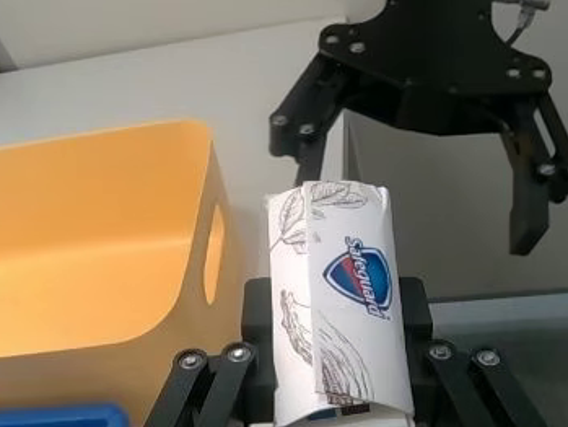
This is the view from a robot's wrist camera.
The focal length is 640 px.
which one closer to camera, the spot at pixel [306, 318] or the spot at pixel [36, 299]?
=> spot at pixel [306, 318]
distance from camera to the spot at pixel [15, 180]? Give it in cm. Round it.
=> 54
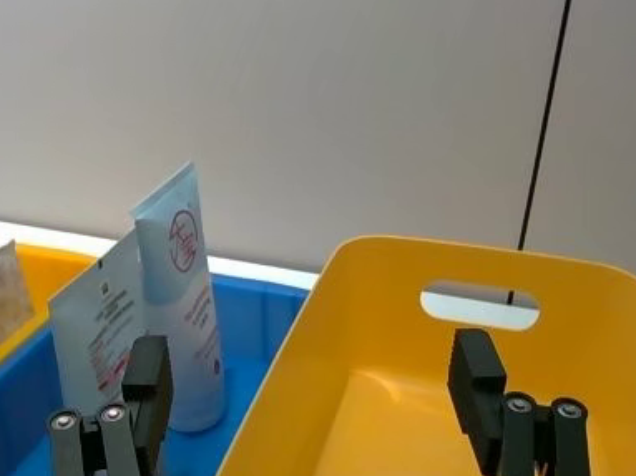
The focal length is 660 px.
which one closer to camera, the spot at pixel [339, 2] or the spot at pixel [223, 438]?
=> spot at pixel [223, 438]
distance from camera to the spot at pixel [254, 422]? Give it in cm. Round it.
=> 29
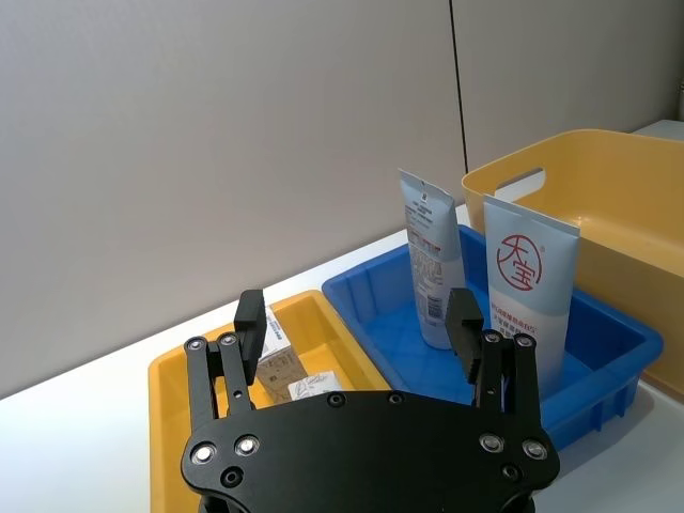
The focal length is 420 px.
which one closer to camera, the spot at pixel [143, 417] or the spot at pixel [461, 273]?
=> spot at pixel [461, 273]
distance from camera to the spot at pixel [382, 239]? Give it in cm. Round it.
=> 62
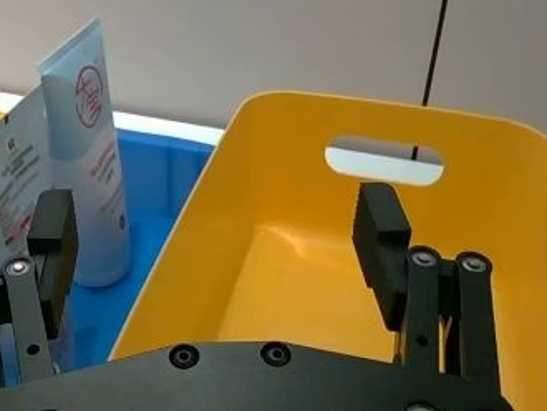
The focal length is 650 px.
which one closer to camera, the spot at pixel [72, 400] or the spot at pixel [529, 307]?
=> spot at pixel [72, 400]
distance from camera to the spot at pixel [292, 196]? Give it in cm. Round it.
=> 48
